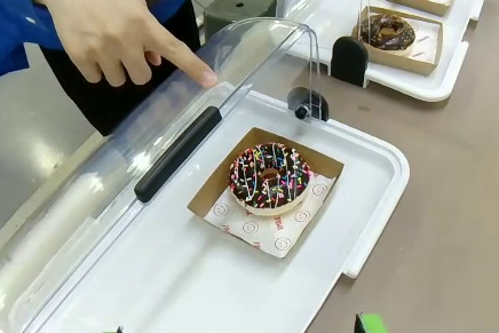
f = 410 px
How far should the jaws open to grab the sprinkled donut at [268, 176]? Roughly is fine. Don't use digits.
Four inches
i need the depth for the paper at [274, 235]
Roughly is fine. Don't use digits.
Eighteen inches
